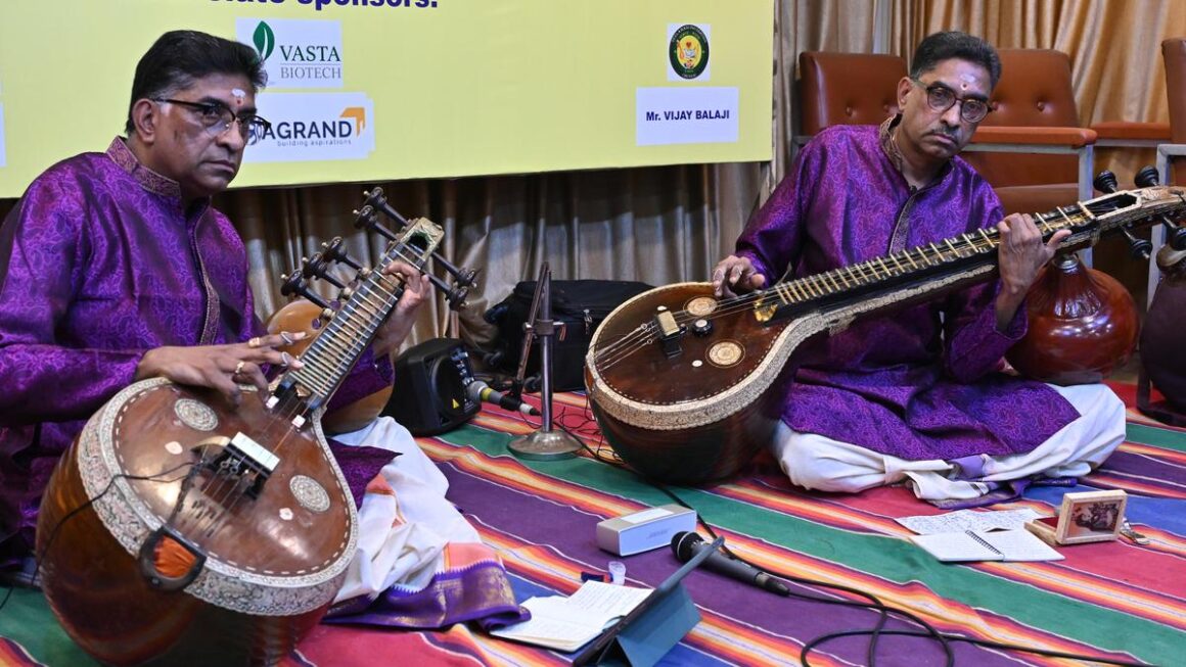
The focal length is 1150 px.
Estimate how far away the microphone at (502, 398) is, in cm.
343.0
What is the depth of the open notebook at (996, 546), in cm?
256.8
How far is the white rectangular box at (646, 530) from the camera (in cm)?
257.6
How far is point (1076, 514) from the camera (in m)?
2.598
